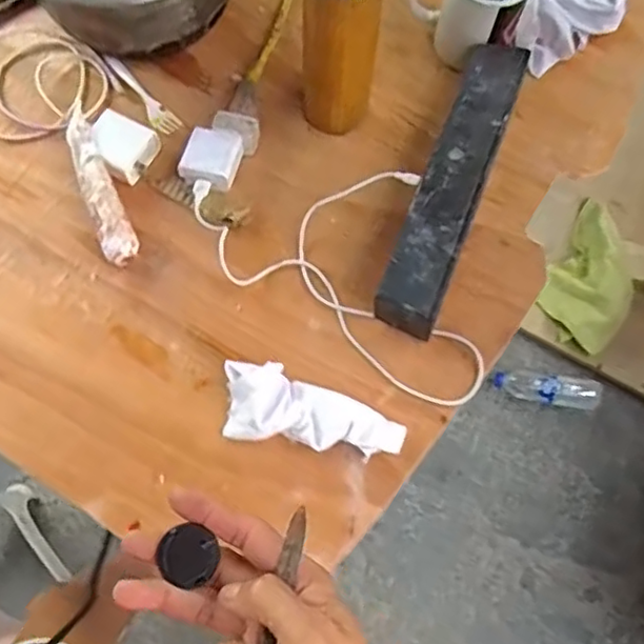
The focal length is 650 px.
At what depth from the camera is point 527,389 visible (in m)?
1.33

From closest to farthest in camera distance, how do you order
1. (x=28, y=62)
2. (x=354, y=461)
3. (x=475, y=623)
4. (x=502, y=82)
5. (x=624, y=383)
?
(x=354, y=461) < (x=502, y=82) < (x=28, y=62) < (x=475, y=623) < (x=624, y=383)

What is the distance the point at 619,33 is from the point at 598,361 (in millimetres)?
758

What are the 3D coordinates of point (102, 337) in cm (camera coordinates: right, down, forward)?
(-20.2, 1.4, 60.1)

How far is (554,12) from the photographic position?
2.317 ft

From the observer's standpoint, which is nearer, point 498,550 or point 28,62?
point 28,62

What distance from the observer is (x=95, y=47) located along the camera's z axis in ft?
2.24

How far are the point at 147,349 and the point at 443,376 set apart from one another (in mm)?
271

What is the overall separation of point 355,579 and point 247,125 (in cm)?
90.1

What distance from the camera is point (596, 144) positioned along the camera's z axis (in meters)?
0.69

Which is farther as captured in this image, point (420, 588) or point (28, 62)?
point (420, 588)

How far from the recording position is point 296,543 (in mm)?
319

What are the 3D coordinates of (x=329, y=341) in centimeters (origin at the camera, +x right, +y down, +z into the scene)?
(0.7, 1.8, 60.4)

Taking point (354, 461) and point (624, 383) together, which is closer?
point (354, 461)

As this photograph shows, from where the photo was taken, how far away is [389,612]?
1218mm

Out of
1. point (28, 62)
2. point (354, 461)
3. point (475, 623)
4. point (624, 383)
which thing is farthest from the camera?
point (624, 383)

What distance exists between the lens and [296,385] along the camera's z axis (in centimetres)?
57.5

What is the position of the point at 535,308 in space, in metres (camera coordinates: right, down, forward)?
(0.439, -0.027, 1.342)

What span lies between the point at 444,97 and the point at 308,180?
0.18 metres

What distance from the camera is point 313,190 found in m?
0.67

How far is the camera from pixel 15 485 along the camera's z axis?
4.031 feet

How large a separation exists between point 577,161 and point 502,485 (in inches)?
31.32

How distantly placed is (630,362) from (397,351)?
3.147ft
